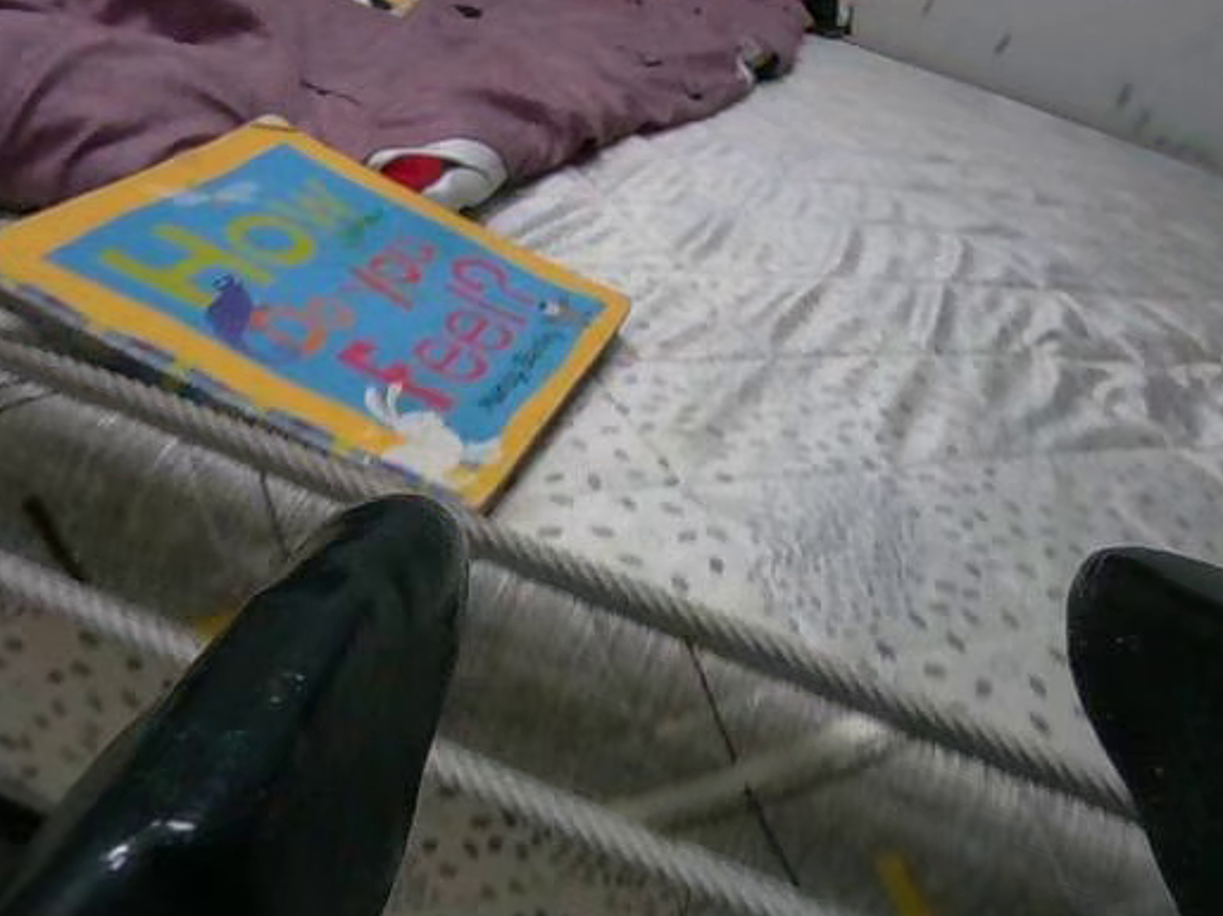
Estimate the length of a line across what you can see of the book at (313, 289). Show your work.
Real size ≈ 18.6 cm
Edges: (99, 191), (561, 404)
Size in pixels = √((561 - 99)² + (404 - 191)²) = 509 px
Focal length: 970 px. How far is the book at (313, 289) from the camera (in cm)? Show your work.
Distance from the camera = focal length × real size / size in pixels = 970 × 18.6 / 509 = 35.4 cm
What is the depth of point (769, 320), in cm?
51.0
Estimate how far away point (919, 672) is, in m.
0.310
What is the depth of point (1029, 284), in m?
0.679
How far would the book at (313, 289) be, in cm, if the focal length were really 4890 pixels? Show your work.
Distance from the camera = focal length × real size / size in pixels = 4890 × 18.6 / 509 = 178.7 cm
